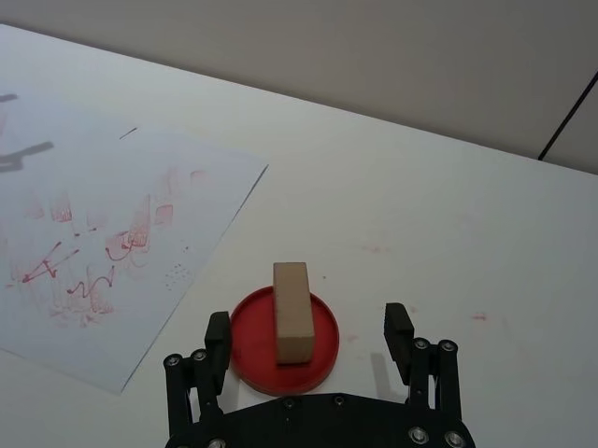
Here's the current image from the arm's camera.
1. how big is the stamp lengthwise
About 58 mm.
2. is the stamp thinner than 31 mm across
Yes.
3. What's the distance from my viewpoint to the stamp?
About 200 mm.
